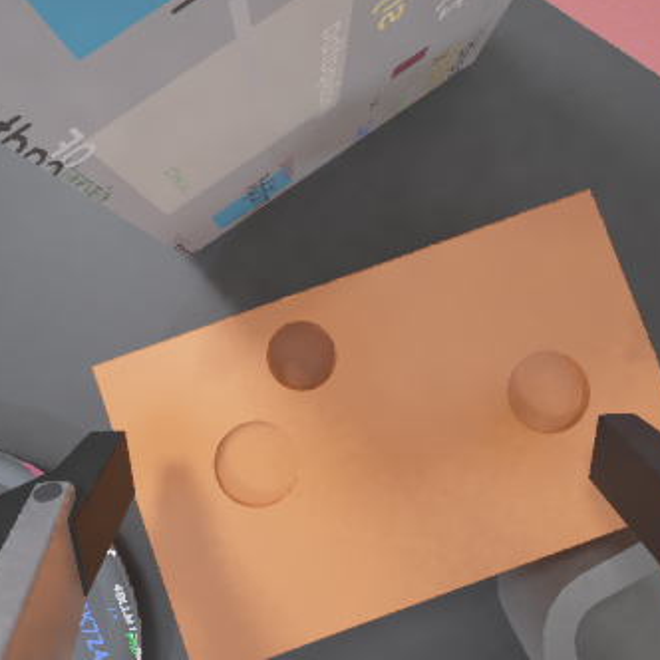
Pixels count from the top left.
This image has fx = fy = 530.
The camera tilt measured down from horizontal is 88 degrees.
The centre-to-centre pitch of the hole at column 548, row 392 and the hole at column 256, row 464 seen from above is 0.078 metres.
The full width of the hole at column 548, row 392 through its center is 0.022 metres.
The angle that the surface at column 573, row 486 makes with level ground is 0 degrees.
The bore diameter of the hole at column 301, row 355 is 0.018 metres.
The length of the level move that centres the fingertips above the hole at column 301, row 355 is 0.024 metres.
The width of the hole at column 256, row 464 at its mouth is 0.022 metres.
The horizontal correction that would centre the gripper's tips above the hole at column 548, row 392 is 0.052 metres.
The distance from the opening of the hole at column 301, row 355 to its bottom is 0.012 metres.
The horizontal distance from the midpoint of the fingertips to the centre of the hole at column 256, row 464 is 0.026 metres.
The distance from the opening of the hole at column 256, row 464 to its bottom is 0.003 metres.
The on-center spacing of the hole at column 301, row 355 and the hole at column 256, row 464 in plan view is 0.030 metres.
